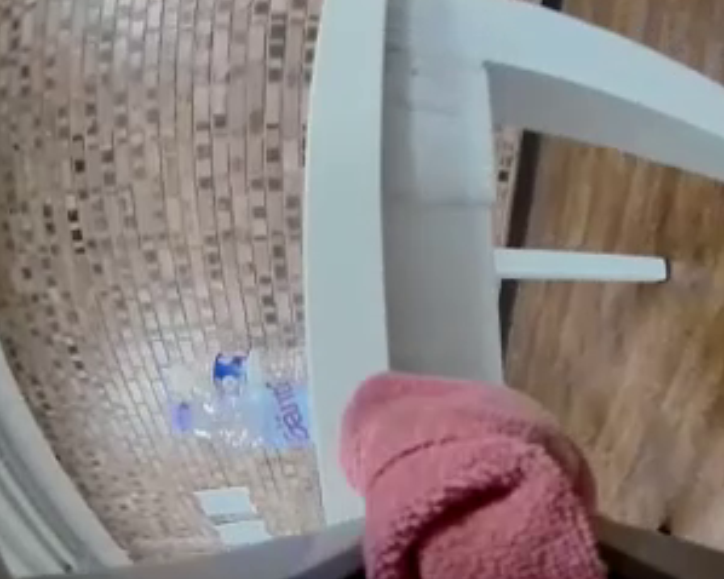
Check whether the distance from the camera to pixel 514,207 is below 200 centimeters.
yes
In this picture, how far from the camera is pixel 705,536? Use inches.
roughly 19.0 inches
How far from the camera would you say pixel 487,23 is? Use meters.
roughly 0.162 meters
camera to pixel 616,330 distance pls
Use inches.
roughly 34.6 inches
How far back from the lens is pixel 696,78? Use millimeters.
roughly 165 millimeters
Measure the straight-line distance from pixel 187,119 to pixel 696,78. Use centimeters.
roughly 144.2 centimeters
